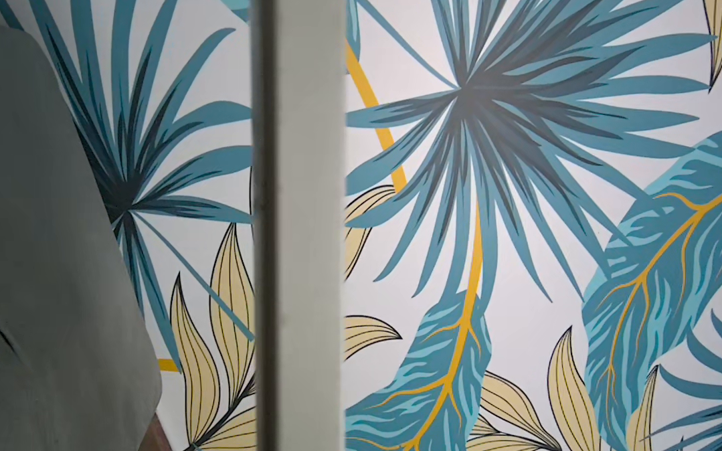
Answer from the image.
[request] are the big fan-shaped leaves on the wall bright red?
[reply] no, they're blue-teal
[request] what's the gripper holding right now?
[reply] no gripper fingers are clearly visible, and nothing can be seen being held.
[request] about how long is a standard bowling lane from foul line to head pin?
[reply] it's 60 feet, or about 18.3 metres.
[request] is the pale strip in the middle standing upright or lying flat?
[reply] it's running upright, from the top of the view to the bottom.
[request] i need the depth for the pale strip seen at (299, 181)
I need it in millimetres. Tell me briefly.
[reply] Roughly 54mm from the viewpoint.
